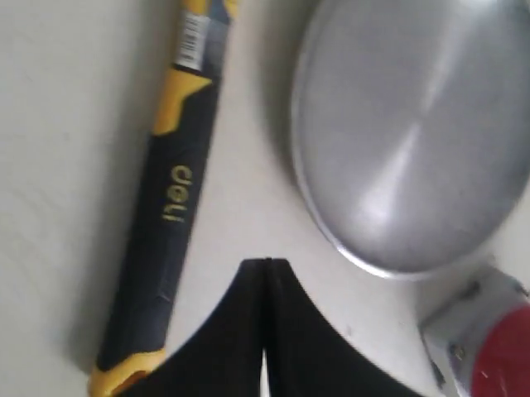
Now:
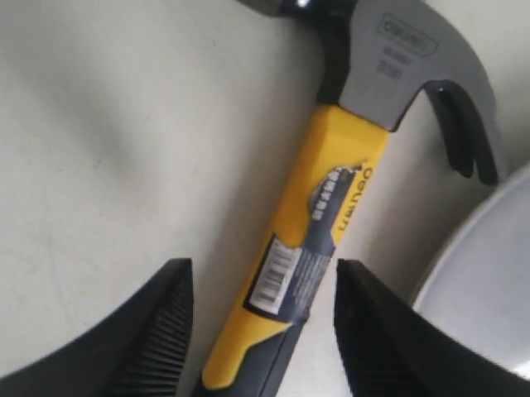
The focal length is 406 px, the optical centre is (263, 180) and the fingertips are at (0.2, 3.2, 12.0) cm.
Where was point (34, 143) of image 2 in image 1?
out of view
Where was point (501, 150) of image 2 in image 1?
out of view
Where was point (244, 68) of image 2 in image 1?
out of view
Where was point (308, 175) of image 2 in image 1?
out of view
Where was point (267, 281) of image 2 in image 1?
[183, 43]
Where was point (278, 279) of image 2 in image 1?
[192, 41]
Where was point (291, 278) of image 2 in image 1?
[203, 41]
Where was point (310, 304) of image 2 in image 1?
[221, 67]
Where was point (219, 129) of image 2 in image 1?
out of view
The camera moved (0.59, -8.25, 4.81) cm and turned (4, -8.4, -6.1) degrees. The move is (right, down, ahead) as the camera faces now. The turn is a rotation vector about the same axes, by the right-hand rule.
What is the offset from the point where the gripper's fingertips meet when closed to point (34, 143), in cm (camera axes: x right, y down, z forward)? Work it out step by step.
In image 1: out of view, so can't triangulate
Estimated depth: about 12.5 cm
Right of the camera = (x - centre x) * depth / focal length = (34 - 263) * 12.5 / 406 = -7.1 cm
Down from the camera = (y - centre y) * depth / focal length = (143 - 180) * 12.5 / 406 = -1.1 cm
From the fingertips = (right, down, depth) - fingertips = (-7.1, -1.1, 12.5) - (0.2, 3.2, 12.0) = (-7.3, -4.3, 0.5) cm
Would the fingertips close on that exact spot? no
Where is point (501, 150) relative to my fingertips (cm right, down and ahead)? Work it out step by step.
In image 1: out of view, so can't triangulate
Estimated depth: about 13.8 cm
Right of the camera = (x - centre x) * depth / focal length = (501 - 263) * 13.8 / 406 = 8.1 cm
Down from the camera = (y - centre y) * depth / focal length = (150 - 180) * 13.8 / 406 = -1.0 cm
From the fingertips = (right, down, depth) - fingertips = (8.1, -1.0, 13.8) - (0.2, 3.2, 12.0) = (7.9, -4.2, 1.8) cm
Would the fingertips close on that exact spot? no
